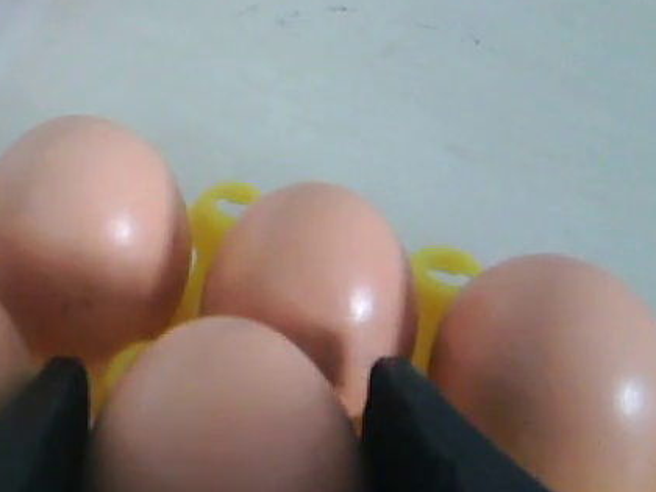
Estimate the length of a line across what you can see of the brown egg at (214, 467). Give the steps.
Actual size ~ 3.5 cm
Edge pixels: (89, 467), (360, 467)
Size in pixels = 360 - 89 = 271 px
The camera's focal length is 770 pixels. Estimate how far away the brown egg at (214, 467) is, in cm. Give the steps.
Distance = focal length * actual size / size in pixels = 770 * 3.5 / 271 = 9.9 cm
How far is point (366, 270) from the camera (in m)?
0.14
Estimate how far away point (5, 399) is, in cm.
11.1
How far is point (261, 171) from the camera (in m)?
0.24
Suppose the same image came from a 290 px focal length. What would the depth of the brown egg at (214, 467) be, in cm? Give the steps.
Distance = focal length * actual size / size in pixels = 290 * 3.5 / 271 = 3.7 cm
